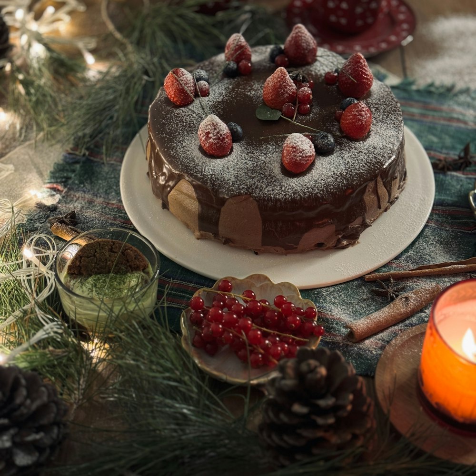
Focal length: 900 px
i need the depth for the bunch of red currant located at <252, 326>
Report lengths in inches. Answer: approximately 27.0 in
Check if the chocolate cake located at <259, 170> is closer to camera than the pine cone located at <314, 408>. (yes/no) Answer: no
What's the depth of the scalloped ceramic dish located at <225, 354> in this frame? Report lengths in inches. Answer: approximately 27.3 in
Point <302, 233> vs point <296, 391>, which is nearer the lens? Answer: point <296, 391>
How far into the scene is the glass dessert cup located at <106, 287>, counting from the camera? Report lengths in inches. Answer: approximately 27.7 in
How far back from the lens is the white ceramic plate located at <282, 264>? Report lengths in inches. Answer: approximately 30.6 in
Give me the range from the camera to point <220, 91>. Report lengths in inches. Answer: approximately 32.9 in
